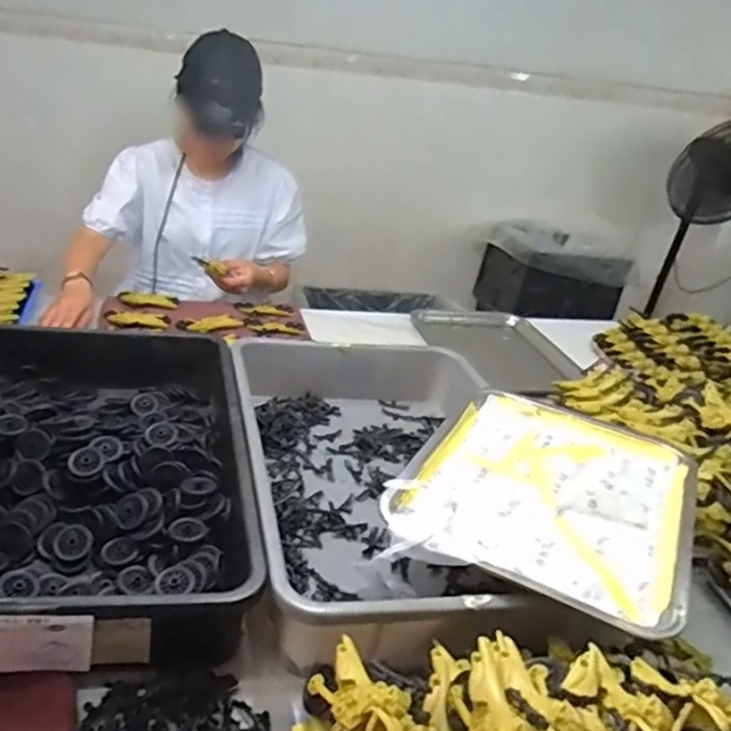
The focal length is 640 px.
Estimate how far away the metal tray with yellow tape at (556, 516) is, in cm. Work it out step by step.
Endpoints: (382, 492), (687, 613)
Real size ≈ 34.7 cm
Size in the image = sqrt((687 - 382)^2 + (613 - 492)^2) = 328 px
Distance = focal length * real size / size in the image = 640 * 34.7 / 328 = 67.7 cm
